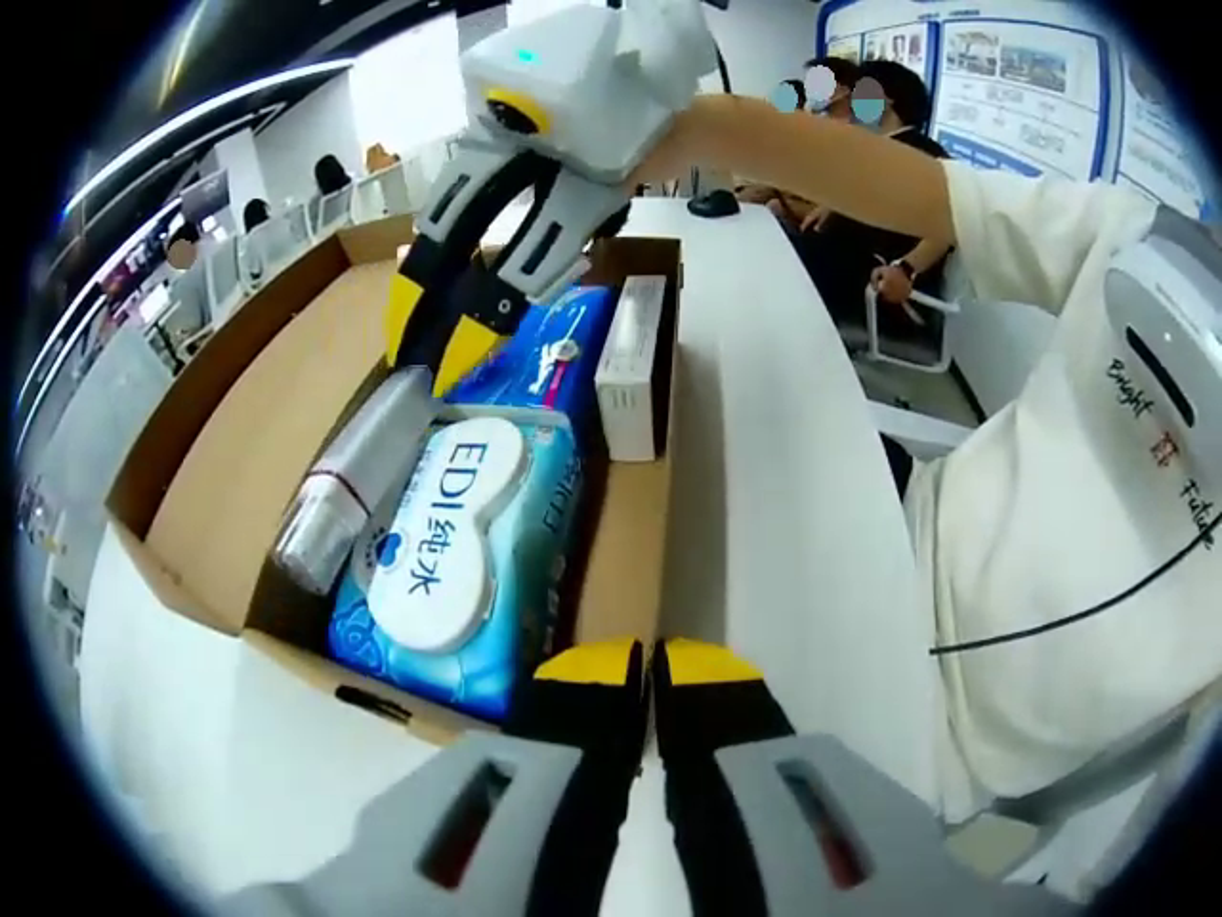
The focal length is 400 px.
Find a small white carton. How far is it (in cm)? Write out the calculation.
Location: (631, 373)
Endpoints: (598, 366), (653, 369)
Span in the image = √((653 - 598)² + (369 - 366)²) = 55 px
Actual span ≈ 2.8 cm
Distance from the camera = focal length × actual span / span in the image = 400 × 2.8 / 55 = 20.4 cm
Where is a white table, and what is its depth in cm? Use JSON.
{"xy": [764, 478], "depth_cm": 23.8}
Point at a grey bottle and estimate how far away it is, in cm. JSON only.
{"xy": [354, 488], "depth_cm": 13.4}
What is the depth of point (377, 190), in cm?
277.6
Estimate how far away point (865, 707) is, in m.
0.151
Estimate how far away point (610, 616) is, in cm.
18.4
